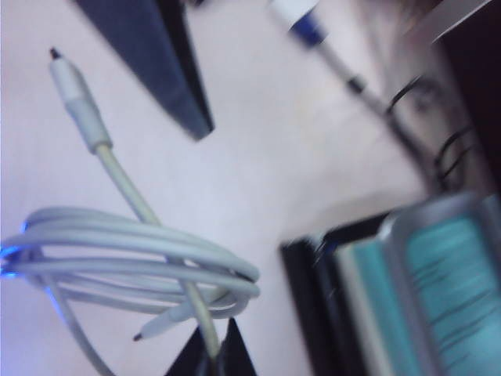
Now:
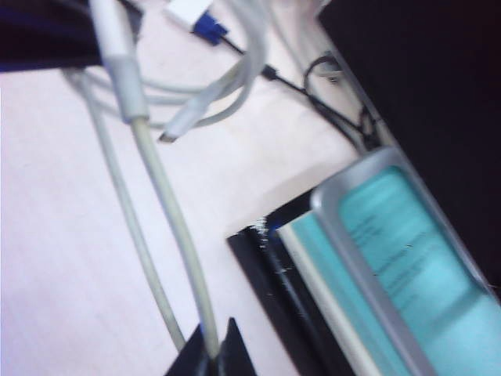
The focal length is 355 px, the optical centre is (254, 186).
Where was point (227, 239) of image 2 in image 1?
[279, 247]
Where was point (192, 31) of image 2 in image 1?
[289, 31]
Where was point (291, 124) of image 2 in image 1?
[367, 143]
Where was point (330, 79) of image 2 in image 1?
[421, 106]
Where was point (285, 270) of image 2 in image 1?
[332, 293]
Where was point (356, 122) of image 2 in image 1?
[436, 154]
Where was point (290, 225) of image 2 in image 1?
[351, 250]
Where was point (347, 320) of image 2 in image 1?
[388, 362]
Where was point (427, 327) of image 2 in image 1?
out of view
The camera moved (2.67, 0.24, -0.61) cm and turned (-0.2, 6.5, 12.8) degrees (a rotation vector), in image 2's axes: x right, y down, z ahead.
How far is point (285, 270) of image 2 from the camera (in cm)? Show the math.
Match in image 1: (332, 293)
Lens distortion: small
With the camera's turn undone = (332, 293) rotated by (0.2, -6.5, -12.8) degrees = (312, 274)
Shift in x = 312 − 285 = 27 px
Pixels from centre = 312 − 254 = 58 px
Depth = (focal length × move right − pixels from centre × move ahead) / shift = (355 × 2.67 − 58 × (-0.61)) / 27 = (947.85 − (-35.38)) / 27 = 983.23 / 27 = 36.4 cm
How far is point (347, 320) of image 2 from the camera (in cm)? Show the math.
Match in image 1: (388, 362)
Lens distortion: small
With the camera's turn undone = (388, 362) rotated by (0.2, -6.5, -12.8) degrees = (377, 325)
Shift in x = 377 − 347 = 30 px
Pixels from centre = 377 − 254 = 123 px
Depth = (focal length × move right − pixels from centre × move ahead) / shift = (355 × 2.67 − 123 × (-0.61)) / 30 = (947.85 − (-75.03)) / 30 = 1022.88 / 30 = 34.1 cm
